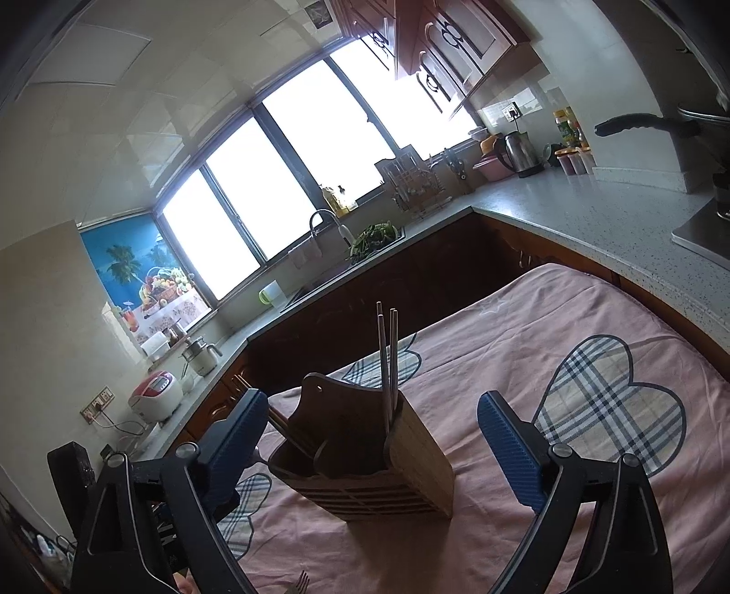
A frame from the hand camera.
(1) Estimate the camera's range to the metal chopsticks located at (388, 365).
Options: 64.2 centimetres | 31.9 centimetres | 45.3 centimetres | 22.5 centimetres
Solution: 22.5 centimetres
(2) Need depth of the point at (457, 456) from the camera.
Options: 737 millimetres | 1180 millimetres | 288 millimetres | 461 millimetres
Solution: 288 millimetres
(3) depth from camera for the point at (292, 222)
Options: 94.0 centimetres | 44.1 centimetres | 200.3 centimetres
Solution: 200.3 centimetres
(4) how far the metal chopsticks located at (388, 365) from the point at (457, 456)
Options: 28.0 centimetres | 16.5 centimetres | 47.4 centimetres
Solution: 16.5 centimetres
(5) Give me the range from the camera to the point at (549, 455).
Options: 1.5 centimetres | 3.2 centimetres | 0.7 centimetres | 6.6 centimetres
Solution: 6.6 centimetres
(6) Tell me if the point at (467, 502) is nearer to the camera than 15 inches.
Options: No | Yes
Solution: Yes
